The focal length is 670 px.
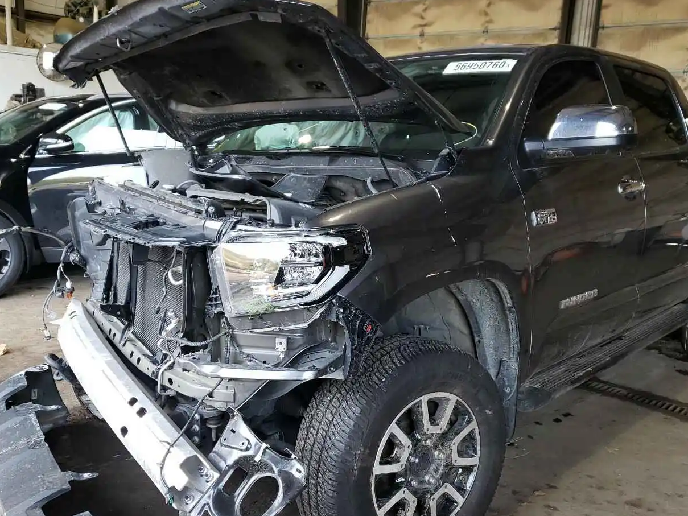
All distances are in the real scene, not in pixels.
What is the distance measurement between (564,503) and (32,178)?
473cm

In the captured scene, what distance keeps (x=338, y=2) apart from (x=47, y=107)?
5824 mm

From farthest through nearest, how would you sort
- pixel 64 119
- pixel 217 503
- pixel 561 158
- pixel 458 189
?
pixel 64 119
pixel 561 158
pixel 458 189
pixel 217 503

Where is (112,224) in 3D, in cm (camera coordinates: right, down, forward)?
(-77, -11, 226)

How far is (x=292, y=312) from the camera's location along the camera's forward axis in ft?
5.95

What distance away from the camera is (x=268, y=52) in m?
2.33

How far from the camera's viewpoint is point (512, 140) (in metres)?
2.45

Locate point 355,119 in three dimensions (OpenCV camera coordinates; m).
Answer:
(0.05, -0.54, 2.66)

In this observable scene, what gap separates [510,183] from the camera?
7.77ft

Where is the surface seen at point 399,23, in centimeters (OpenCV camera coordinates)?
(84, -353, 1028)

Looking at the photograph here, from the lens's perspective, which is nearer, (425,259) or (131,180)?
(425,259)

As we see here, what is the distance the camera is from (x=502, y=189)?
2328mm

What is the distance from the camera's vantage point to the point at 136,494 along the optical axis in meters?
2.66

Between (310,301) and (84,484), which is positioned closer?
(310,301)

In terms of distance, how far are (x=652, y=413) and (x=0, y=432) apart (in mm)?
3170

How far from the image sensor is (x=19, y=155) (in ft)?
18.0

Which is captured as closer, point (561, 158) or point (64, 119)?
point (561, 158)

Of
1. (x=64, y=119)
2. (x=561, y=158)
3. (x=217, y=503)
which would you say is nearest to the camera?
(x=217, y=503)

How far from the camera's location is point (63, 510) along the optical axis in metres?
2.51

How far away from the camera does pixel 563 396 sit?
3794 mm

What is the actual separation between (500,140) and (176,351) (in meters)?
1.33

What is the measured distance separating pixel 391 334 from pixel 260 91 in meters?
1.15

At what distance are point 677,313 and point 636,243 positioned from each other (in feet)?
3.33
